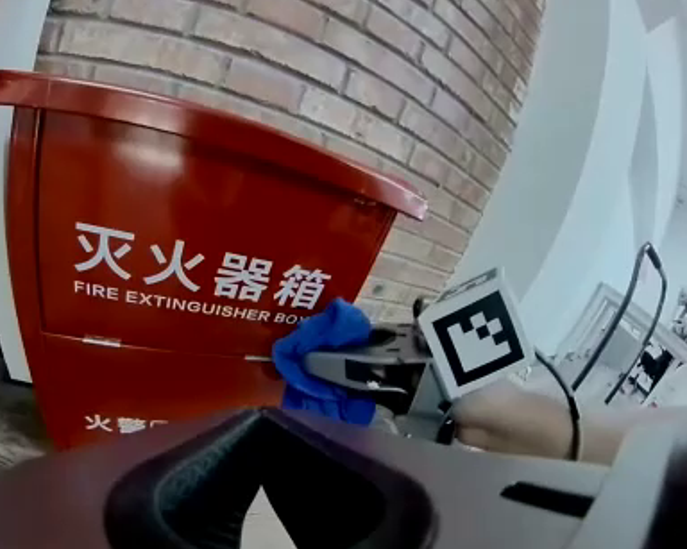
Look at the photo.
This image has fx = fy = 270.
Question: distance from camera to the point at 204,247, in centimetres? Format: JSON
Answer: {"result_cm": 19.3}

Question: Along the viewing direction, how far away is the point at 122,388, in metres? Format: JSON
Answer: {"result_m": 0.216}

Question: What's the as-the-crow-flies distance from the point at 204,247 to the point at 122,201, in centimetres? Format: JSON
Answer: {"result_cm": 7.3}

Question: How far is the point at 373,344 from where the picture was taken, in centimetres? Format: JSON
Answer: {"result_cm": 25.1}

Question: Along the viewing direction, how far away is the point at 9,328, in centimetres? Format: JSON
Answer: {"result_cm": 21.7}

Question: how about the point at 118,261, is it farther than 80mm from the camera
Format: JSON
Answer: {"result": true}

